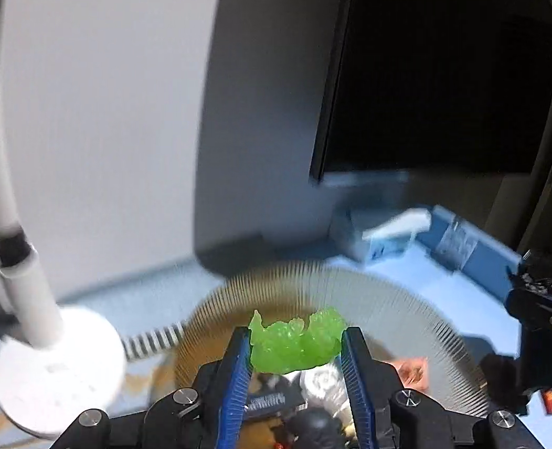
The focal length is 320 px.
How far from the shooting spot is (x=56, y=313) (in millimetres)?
264

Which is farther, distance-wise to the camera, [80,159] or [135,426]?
[80,159]

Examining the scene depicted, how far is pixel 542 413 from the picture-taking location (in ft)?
0.808

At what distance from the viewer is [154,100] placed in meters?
0.293

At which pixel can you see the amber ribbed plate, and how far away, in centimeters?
[446,349], 27.6 centimeters

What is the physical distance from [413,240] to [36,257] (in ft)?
1.829

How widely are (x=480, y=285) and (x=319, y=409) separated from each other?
0.411m

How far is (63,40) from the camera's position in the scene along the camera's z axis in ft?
0.688

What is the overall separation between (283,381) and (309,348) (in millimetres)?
186

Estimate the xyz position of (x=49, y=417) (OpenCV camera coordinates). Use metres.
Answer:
(-0.202, 0.160, 0.191)

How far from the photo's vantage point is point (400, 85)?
0.316m

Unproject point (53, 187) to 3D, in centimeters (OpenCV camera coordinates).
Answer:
(-22.5, -4.2, 26.9)

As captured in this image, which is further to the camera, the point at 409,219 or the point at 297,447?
the point at 409,219

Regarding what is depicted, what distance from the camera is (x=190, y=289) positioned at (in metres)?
0.385

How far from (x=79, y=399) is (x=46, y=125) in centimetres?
25.1

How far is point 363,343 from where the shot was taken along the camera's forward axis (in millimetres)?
102

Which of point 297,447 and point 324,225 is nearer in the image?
point 297,447

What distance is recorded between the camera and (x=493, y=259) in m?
0.449
